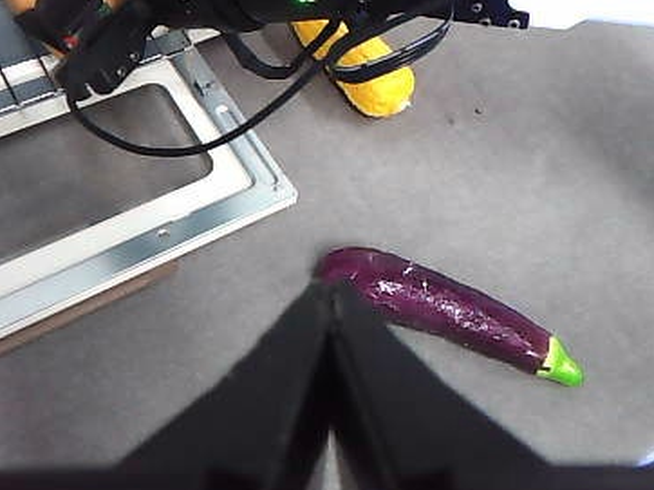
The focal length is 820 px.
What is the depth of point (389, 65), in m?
0.486
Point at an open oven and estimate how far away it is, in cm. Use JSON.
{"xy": [9, 161], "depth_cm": 54.7}
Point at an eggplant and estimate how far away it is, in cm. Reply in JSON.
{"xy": [441, 313], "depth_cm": 48.9}
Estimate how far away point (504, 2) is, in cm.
33.8
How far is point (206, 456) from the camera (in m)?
0.080
